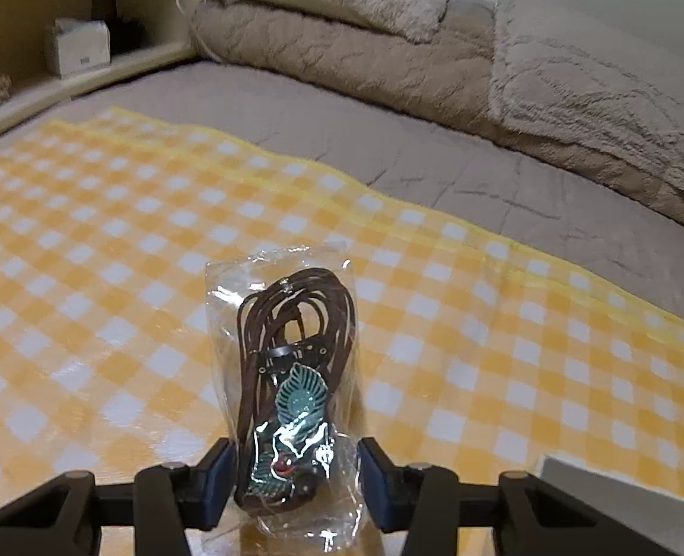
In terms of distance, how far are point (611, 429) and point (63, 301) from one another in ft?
1.19

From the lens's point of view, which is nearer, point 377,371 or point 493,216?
point 377,371

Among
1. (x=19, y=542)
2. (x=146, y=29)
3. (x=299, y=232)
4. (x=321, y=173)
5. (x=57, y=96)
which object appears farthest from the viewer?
(x=146, y=29)

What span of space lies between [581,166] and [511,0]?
1.298 ft

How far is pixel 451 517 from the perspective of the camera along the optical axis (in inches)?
2.68

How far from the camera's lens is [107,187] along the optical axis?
35.2cm

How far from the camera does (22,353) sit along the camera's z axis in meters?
0.21

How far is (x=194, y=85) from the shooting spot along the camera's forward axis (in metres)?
0.60

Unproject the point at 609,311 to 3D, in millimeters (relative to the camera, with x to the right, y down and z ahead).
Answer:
(219, 20, 313)

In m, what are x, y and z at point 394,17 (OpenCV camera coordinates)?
(0.093, -0.422, 0.620)

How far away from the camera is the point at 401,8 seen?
2.012 ft

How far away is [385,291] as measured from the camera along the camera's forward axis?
30.3cm

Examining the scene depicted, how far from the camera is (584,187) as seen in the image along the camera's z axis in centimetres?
52.8

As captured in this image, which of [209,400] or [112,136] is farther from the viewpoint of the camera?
[112,136]

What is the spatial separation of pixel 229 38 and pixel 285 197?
1.547ft

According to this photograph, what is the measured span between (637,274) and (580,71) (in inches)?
13.89

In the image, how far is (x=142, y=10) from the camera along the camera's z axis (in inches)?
28.20

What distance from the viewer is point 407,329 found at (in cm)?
27.7

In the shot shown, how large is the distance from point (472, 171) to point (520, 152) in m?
0.15

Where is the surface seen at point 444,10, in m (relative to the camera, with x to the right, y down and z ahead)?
(0.189, -0.477, 0.664)

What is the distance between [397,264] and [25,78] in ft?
2.42

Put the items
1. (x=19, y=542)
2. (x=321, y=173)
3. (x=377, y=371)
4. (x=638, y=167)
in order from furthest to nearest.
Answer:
(x=638, y=167) → (x=321, y=173) → (x=377, y=371) → (x=19, y=542)
